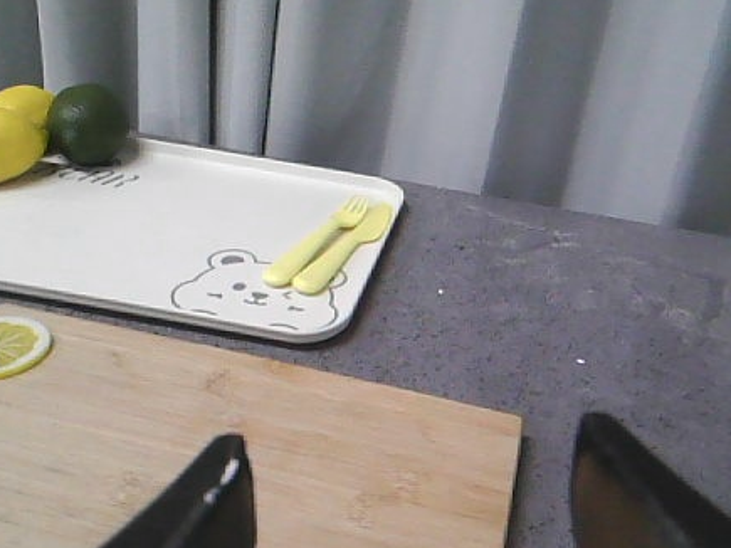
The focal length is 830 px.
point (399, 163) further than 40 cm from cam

Yep

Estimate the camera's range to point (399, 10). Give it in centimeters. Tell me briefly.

The camera is 75.9 cm from point (399, 10).

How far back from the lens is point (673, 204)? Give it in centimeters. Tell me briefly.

That's 74.4 cm.

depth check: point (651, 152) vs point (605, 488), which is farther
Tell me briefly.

point (651, 152)

